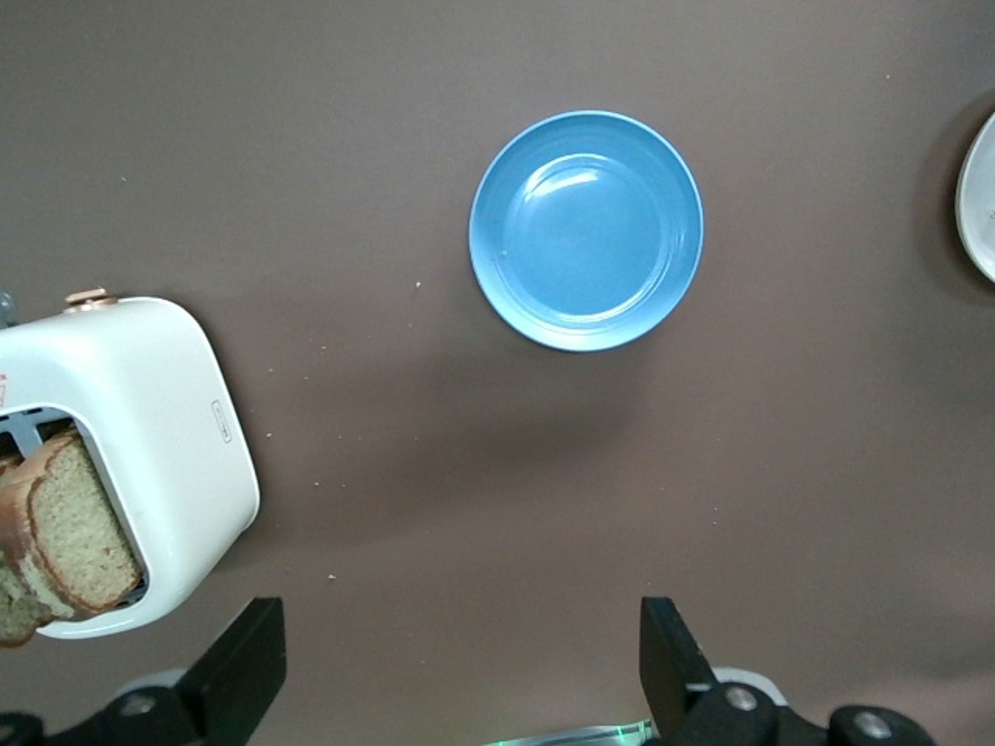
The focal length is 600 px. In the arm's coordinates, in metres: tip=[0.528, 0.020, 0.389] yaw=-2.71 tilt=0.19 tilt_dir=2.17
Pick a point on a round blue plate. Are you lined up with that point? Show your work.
Round blue plate: at (585, 216)
Where the gripper would land: (476, 327)
Error right in the image: about 0.098 m
Error up in the image: about 0.095 m
Image right, in the arm's axes = (cos(yaw), sin(yaw)) = (cos(-2.71), sin(-2.71)) = (-0.908, -0.418)
Image up, in the arm's axes = (-sin(yaw), cos(yaw)) = (0.418, -0.908)
Move = error right * image right + error up * image up = 0.098 * (-0.908, -0.418) + 0.095 * (0.418, -0.908) = (-0.049, -0.127) m
Target = tip + move = (0.528, 0.020) + (-0.049, -0.127) = (0.479, -0.107) m
Length of the move = sqrt((-0.049)^2 + (-0.127)^2) = 0.136 m
Lined up (within 0.02 m)? 0.136 >= 0.02, so no
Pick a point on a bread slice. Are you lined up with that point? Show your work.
Bread slice: at (64, 543)
Where the gripper would land: (476, 327)
Error right in the image: about -0.248 m
Error up in the image: about -0.083 m
Image right, in the arm's axes = (cos(yaw), sin(yaw)) = (cos(-2.71), sin(-2.71)) = (-0.908, -0.418)
Image up, in the arm's axes = (-sin(yaw), cos(yaw)) = (0.418, -0.908)
Move = error right * image right + error up * image up = -0.248 * (-0.908, -0.418) + (-0.083) * (0.418, -0.908) = (0.190, 0.179) m
Target = tip + move = (0.528, 0.020) + (0.190, 0.179) = (0.718, 0.199) m
Length of the move = sqrt(0.190^2 + 0.179^2) = 0.261 m
Lined up (within 0.02 m)? 0.261 >= 0.02, so no
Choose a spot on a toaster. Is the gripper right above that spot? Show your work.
Toaster: at (126, 369)
Where the gripper would land: (476, 327)
Error right in the image: about -0.236 m
Error up in the image: about 0.005 m (measured parallel to the ground, though from here the point appears below the landing spot)
Image right, in the arm's axes = (cos(yaw), sin(yaw)) = (cos(-2.71), sin(-2.71)) = (-0.908, -0.418)
Image up, in the arm's axes = (-sin(yaw), cos(yaw)) = (0.418, -0.908)
Move = error right * image right + error up * image up = -0.236 * (-0.908, -0.418) + 0.005 * (0.418, -0.908) = (0.216, 0.094) m
Target = tip + move = (0.528, 0.020) + (0.216, 0.094) = (0.744, 0.114) m
Length of the move = sqrt(0.216^2 + 0.094^2) = 0.236 m
Lined up (within 0.02 m)? 0.236 >= 0.02, so no
